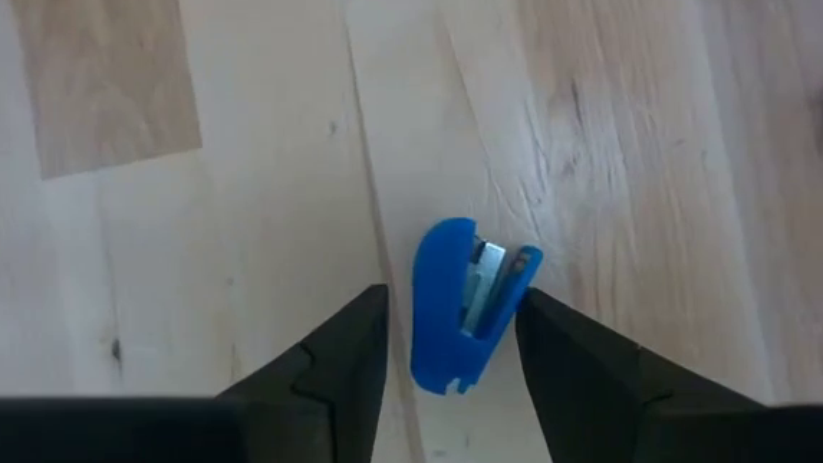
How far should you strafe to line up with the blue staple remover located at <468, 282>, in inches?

0.1 inches right.

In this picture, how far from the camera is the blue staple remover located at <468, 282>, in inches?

4.1 inches.

